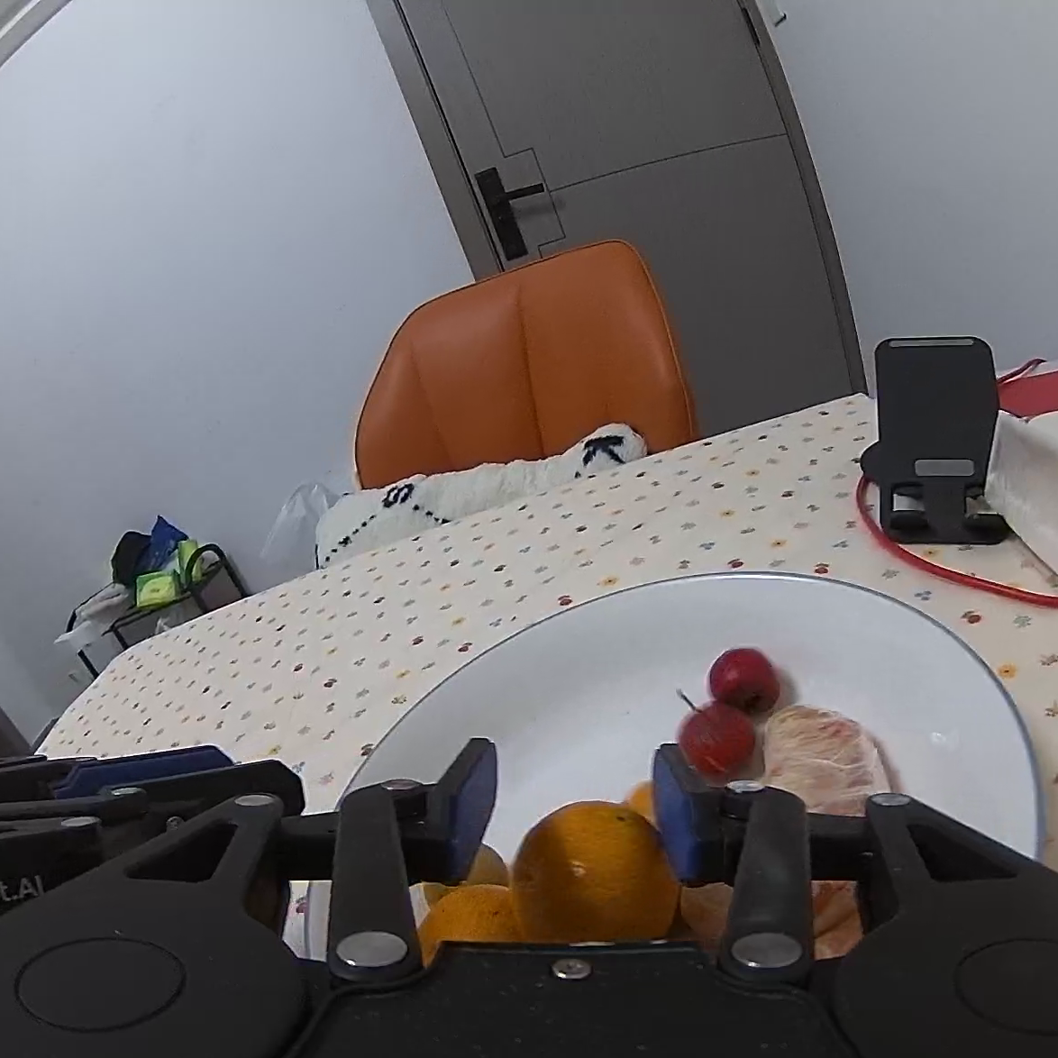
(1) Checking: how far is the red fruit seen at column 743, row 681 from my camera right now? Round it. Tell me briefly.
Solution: Somewhere near 21 centimeters.
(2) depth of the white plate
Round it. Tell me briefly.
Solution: Somewhere near 24 centimeters.
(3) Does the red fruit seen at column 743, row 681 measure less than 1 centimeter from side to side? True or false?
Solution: False
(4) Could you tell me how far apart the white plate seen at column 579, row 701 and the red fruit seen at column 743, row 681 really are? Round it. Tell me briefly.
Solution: They're about 6 centimeters apart.
